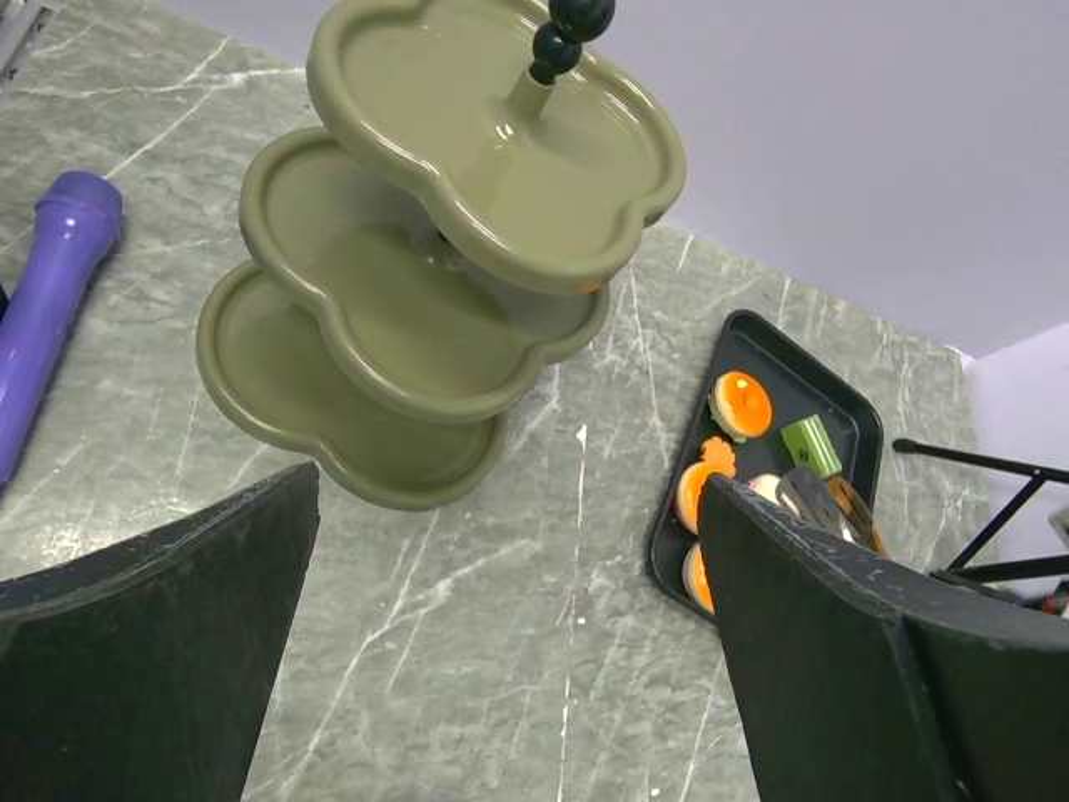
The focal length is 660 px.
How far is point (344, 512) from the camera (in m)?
0.48
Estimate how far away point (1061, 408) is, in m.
0.83
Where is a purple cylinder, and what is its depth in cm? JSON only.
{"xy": [79, 209], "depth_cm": 43.2}
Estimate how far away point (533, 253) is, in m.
0.29
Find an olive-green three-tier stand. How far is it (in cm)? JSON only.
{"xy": [513, 157], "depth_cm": 32.7}
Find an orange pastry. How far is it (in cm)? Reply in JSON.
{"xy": [740, 405], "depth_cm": 65.5}
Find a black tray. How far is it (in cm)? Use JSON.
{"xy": [804, 388], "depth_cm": 75.6}
